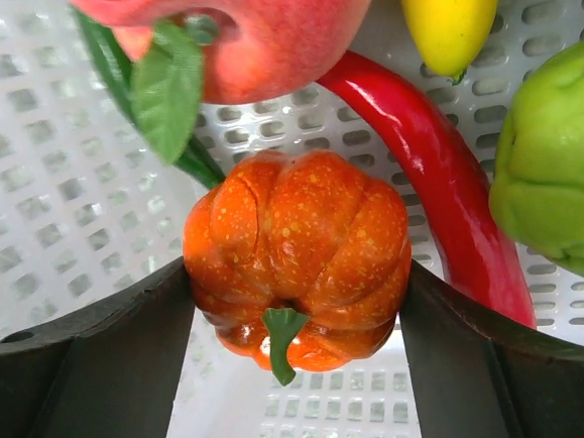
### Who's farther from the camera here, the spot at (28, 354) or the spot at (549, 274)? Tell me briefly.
The spot at (549, 274) sits farther back.

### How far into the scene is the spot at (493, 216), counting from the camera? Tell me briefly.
4.2 inches from the camera.

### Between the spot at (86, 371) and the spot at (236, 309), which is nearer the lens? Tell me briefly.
The spot at (86, 371) is the nearer one.

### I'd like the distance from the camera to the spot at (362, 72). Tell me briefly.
Roughly 4.8 inches from the viewpoint.

